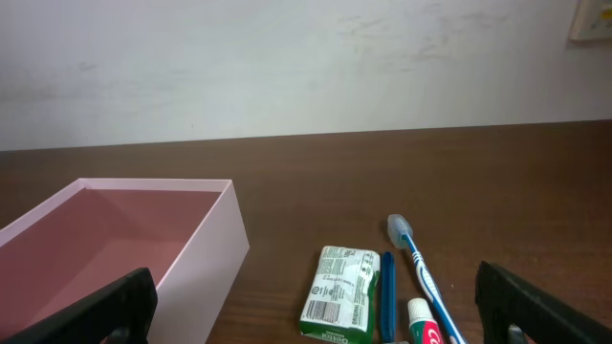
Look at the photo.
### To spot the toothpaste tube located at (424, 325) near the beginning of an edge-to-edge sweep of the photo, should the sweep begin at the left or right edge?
right

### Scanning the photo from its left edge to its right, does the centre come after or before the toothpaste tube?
before

